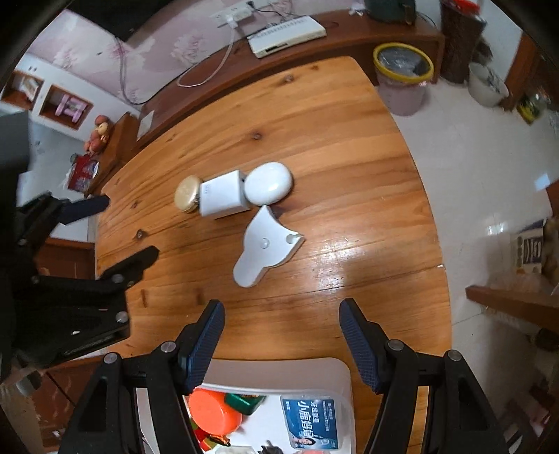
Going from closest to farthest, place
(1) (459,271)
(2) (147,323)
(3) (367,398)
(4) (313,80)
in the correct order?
(3) (367,398) → (4) (313,80) → (2) (147,323) → (1) (459,271)

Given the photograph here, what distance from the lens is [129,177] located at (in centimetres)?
36.0

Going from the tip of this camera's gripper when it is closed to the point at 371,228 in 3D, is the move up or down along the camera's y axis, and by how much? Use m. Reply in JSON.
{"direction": "up", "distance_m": 0.055}

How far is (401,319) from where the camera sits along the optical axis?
0.587ft

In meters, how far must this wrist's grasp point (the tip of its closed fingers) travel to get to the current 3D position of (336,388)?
0.070

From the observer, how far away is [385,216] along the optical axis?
0.195m

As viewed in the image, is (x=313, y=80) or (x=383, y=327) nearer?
(x=383, y=327)

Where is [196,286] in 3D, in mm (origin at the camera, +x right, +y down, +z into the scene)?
(-112, 52, 262)

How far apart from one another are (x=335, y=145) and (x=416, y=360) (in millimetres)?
222

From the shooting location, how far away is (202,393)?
0.665 ft

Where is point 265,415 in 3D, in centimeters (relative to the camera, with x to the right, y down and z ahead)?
(-2.3, 21.2, 21.1)

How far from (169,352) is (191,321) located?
215 mm

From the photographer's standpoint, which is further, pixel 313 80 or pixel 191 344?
pixel 313 80

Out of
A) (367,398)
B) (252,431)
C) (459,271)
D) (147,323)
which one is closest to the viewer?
(367,398)

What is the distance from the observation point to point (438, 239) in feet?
0.571

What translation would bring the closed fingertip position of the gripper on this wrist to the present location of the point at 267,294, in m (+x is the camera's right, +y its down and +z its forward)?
(-0.018, 0.015, 0.099)

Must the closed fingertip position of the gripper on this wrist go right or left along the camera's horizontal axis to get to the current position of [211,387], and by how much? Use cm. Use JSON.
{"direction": "left", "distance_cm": 6.1}

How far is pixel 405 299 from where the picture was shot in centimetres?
18.0

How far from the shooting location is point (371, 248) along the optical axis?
19.7 cm

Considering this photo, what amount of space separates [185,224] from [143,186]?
0.158m

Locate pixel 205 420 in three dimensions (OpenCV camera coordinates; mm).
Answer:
(-97, 217, 191)

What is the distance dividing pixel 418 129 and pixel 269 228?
99.2 centimetres

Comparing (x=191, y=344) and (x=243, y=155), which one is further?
(x=243, y=155)

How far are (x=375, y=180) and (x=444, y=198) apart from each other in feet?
2.541

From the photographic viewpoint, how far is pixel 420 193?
18.4 cm

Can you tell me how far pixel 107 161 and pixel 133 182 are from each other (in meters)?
0.872

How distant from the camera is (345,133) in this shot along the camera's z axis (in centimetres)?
21.7
